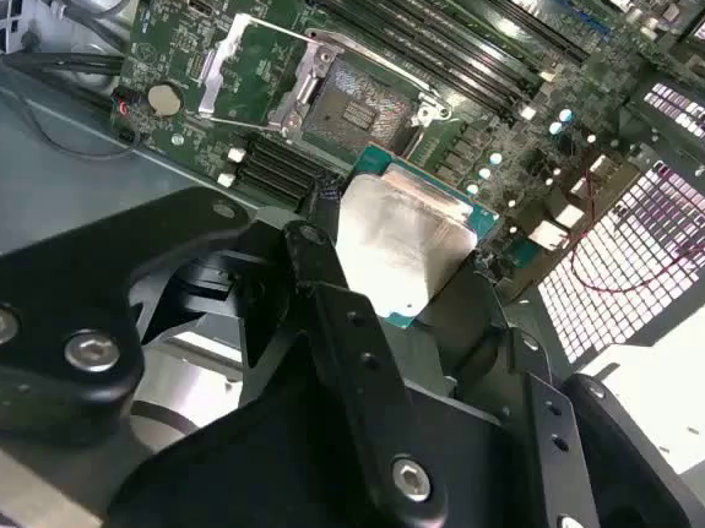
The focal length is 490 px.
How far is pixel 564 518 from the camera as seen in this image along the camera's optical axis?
0.068 m

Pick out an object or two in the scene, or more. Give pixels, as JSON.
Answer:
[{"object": "cpu cover", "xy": [224, 60]}]

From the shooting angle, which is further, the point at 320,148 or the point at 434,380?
the point at 320,148

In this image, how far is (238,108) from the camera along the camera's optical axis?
315 mm

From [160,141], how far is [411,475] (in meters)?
0.320

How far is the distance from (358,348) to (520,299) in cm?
29.8

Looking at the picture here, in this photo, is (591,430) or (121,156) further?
(121,156)

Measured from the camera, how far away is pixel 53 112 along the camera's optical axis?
31.4 cm

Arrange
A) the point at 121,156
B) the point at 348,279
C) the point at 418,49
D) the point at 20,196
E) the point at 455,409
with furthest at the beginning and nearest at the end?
1. the point at 121,156
2. the point at 418,49
3. the point at 20,196
4. the point at 348,279
5. the point at 455,409

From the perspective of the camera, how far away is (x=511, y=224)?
1.159ft

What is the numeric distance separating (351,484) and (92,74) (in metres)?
0.340

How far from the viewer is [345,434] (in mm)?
66

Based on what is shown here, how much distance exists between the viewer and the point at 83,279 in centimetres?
7.0

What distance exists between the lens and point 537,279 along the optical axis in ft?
1.122

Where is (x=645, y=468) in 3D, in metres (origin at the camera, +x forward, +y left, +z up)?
(0.090, -0.056, -0.039)

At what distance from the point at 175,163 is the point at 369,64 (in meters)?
0.150

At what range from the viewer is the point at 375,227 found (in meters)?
0.140

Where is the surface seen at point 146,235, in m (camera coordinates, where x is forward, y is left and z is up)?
(0.084, 0.035, 0.005)
